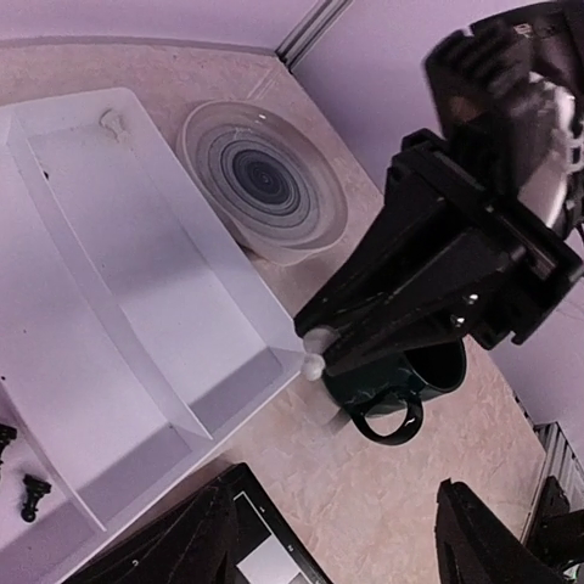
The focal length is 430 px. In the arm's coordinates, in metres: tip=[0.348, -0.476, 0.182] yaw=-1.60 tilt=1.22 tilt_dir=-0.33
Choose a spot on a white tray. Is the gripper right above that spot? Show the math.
White tray: pixel (111, 327)
Spot straight below the gripper: (148, 532)
Gap right in the picture ≈ -0.044 m
Gap up in the picture ≈ 0.114 m
Picture right, in the arm's axes = (cos(yaw), sin(yaw)) = (cos(-1.60), sin(-1.60)) = (-0.029, -1.000)
Picture up, in the arm's axes = (-sin(yaw), cos(yaw)) = (1.000, -0.029)
Move = gap right × picture right + gap up × picture up = -0.044 × (-0.029, -1.000) + 0.114 × (1.000, -0.029) = (0.115, 0.041) m
New position = tip + move = (0.348, -0.476) + (0.115, 0.041) = (0.463, -0.435) m
Length of the move = √(0.115² + 0.041²) = 0.122 m
Lined up (within 0.02 m)? 0.122 ≥ 0.02, so no
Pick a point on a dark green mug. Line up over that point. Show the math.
Dark green mug: pixel (392, 383)
Spot straight below the gripper: (148, 532)
Gap right in the picture ≈ 0.140 m
Gap up in the picture ≈ 0.114 m
Picture right, in the arm's axes = (cos(yaw), sin(yaw)) = (cos(-1.60), sin(-1.60)) = (-0.029, -1.000)
Picture up, in the arm's axes = (-sin(yaw), cos(yaw)) = (1.000, -0.029)
Move = gap right × picture right + gap up × picture up = 0.140 × (-0.029, -1.000) + 0.114 × (1.000, -0.029) = (0.110, -0.143) m
New position = tip + move = (0.348, -0.476) + (0.110, -0.143) = (0.458, -0.619) m
Length of the move = √(0.110² + (-0.143)²) = 0.180 m
Lined up before moving (within 0.02 m)? 0.180 ≥ 0.02, so no
